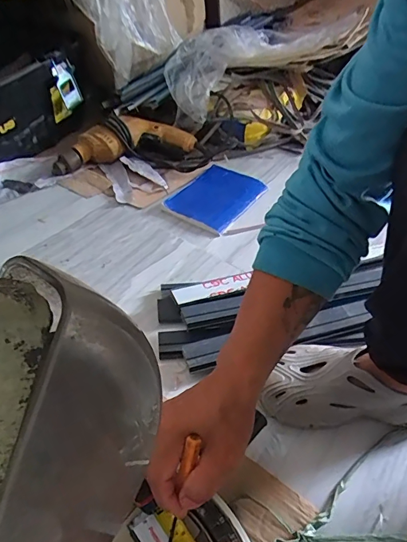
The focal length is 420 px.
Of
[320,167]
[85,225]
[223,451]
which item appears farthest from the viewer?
[85,225]

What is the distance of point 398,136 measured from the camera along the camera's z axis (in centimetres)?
30.5

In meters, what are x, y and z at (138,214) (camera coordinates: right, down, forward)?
(-0.134, -0.114, 0.886)

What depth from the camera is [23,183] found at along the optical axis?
37.59 inches

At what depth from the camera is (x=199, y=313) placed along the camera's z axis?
631mm

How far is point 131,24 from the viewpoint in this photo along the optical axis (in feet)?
3.38

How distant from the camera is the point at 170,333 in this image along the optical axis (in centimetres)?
63.5

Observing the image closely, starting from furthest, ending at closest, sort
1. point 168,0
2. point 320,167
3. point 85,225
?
point 168,0, point 85,225, point 320,167

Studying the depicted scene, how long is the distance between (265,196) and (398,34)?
0.67 m

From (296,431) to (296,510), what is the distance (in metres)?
0.10

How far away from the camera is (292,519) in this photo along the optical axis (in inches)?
17.96

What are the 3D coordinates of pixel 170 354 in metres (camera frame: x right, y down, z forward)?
(-0.050, 0.126, 0.620)

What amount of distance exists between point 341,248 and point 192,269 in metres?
0.42

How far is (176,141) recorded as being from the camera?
1.05 meters

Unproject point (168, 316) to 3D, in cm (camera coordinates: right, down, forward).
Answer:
(-5.7, 7.4, 66.7)

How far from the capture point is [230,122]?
1.04 metres

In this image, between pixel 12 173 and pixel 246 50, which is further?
pixel 246 50

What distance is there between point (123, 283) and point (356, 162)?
1.612 feet

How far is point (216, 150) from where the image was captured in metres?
1.05

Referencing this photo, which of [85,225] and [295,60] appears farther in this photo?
[295,60]

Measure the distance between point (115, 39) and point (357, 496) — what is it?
3.433 feet

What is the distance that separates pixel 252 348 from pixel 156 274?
41.8cm

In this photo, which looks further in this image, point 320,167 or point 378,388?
point 378,388
